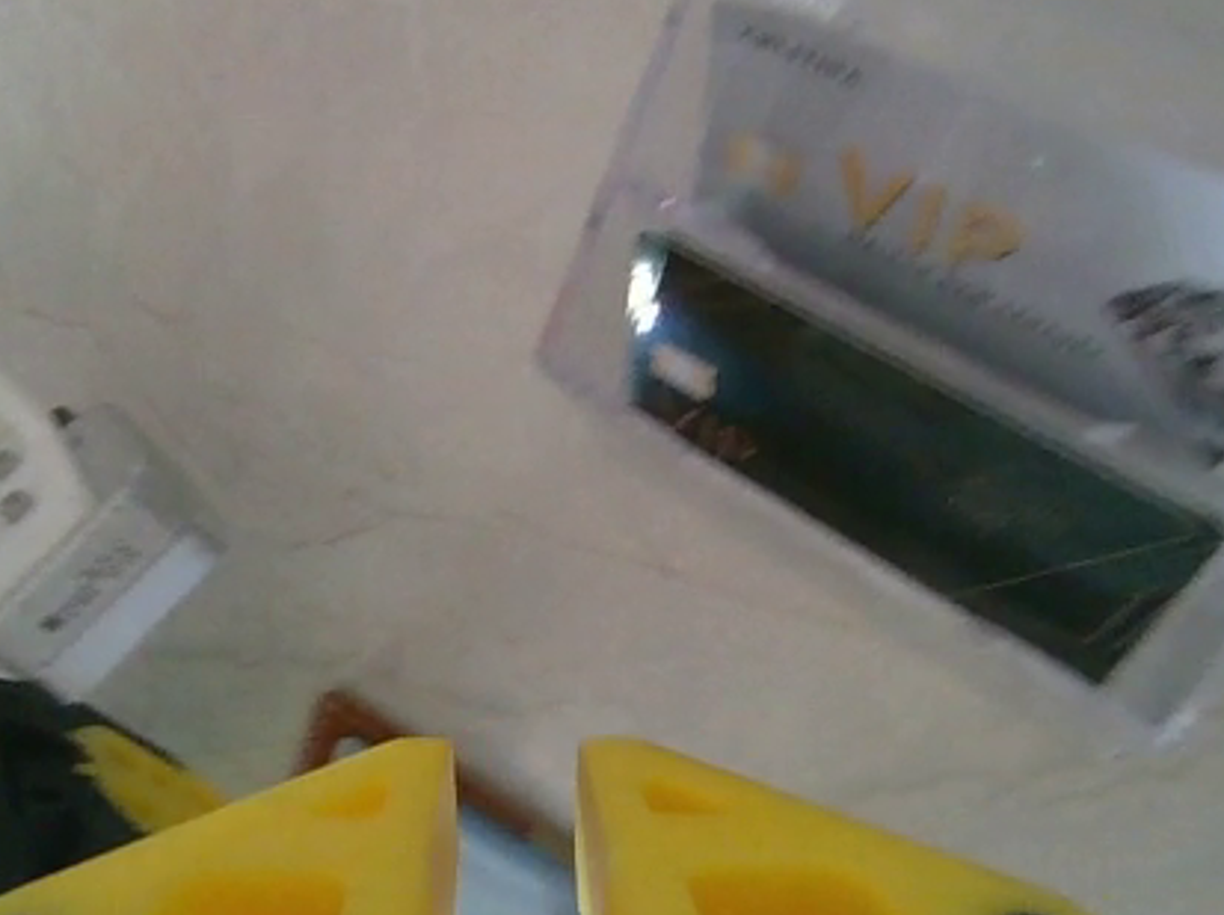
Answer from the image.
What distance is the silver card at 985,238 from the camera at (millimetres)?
The z-distance from the camera to the silver card at 985,238 is 153 millimetres.
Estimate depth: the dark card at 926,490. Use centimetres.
The z-distance from the camera to the dark card at 926,490 is 16.7 centimetres.
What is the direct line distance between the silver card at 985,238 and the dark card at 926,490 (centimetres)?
The dark card at 926,490 lies at a distance from the silver card at 985,238 of about 3.7 centimetres.
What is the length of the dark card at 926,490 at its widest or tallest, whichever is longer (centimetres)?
At full length, the dark card at 926,490 measures close to 8.6 centimetres.
